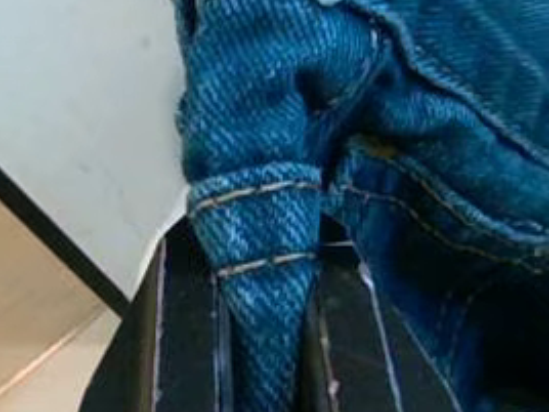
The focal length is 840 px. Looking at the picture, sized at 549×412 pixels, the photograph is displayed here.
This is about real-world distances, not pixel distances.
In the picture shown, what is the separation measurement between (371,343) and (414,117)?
4.0 cm

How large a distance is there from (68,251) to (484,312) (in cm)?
126.4

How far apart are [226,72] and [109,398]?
3.4 centimetres

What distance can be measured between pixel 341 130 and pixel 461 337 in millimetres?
49

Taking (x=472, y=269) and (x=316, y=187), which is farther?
(x=472, y=269)

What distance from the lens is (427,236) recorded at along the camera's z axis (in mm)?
124

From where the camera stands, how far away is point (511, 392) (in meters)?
0.14

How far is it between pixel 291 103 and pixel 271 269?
1.8 centimetres

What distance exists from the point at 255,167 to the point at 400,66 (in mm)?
31

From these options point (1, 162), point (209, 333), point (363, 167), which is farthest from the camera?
point (1, 162)

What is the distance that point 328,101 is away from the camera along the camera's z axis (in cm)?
9.4

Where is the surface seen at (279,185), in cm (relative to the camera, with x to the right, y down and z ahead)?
(0.0, -0.2, 8.3)

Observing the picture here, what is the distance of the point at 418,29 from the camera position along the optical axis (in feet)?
0.36

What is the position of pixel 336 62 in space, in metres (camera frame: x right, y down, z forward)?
(0.007, -0.016, 0.091)

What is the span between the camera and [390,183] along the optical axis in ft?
0.39

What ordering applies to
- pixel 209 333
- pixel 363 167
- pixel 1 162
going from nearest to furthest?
pixel 209 333 < pixel 363 167 < pixel 1 162

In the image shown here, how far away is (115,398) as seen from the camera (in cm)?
7.5

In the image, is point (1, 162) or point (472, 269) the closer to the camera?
point (472, 269)

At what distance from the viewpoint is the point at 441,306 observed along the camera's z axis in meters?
0.13

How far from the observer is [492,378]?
0.467 feet

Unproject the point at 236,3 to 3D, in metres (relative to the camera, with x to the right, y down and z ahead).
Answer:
(-0.004, -0.021, 0.087)

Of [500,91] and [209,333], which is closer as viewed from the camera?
[209,333]

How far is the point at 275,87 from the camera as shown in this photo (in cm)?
8.6
